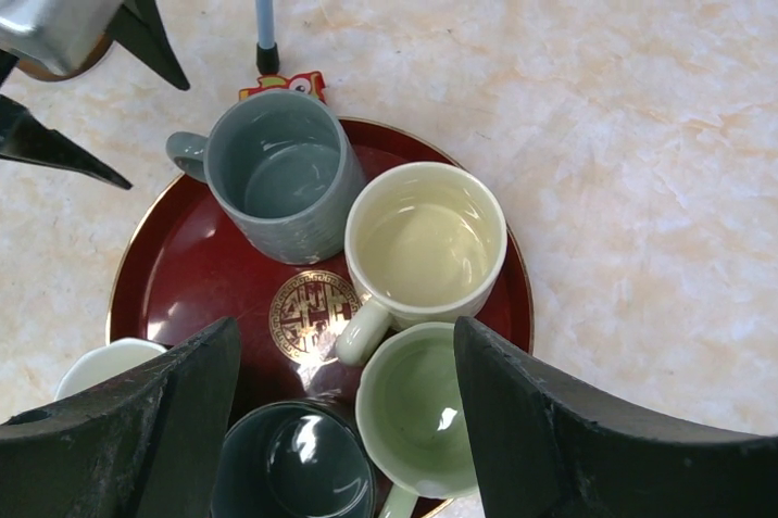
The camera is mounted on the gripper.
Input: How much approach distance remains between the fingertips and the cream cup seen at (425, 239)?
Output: Around 15.5 centimeters to go.
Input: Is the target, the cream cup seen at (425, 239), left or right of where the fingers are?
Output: I'd say right.
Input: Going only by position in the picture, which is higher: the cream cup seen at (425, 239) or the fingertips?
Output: The cream cup seen at (425, 239) is higher in the picture.
